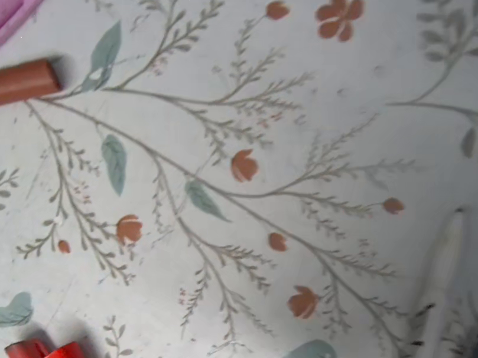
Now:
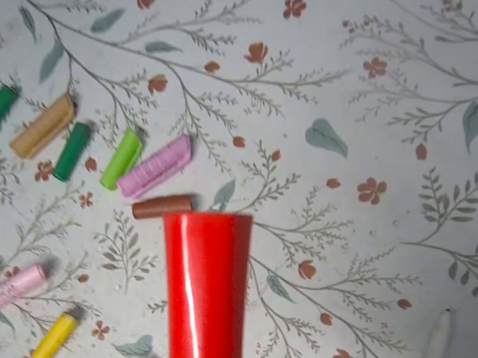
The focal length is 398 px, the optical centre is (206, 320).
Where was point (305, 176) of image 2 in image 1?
[232, 3]
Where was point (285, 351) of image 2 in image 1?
[220, 296]
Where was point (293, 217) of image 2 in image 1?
[217, 79]
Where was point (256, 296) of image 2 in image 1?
[172, 217]
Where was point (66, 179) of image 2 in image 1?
out of view
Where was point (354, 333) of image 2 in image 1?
[320, 259]
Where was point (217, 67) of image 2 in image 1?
out of view
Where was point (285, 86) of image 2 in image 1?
out of view
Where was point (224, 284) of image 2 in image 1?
moved
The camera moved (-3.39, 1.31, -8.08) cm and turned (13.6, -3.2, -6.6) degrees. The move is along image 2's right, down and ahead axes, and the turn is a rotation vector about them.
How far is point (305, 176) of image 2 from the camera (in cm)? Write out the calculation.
In image 1: (232, 3)
Lens distortion: small, but non-square pixels can throw off triangulation
Depth: about 25.7 cm
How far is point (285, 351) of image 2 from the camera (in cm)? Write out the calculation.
In image 1: (220, 296)
Lens distortion: small
Without the rotation = (220, 296) rotated by (-13.6, 3.2, 6.6) degrees = (240, 394)
Shift in x = 240 - 285 = -45 px
Pixels from centre = 240 - 206 = 34 px
Depth = (focal length * move right - pixels from centre * move ahead) / shift = (398 * (-3.39) - 34 * (-8.08)) / (-45) = (-1349.22 - (-274.72)) / (-45) = -1074.5 / (-45) = 23.9 cm
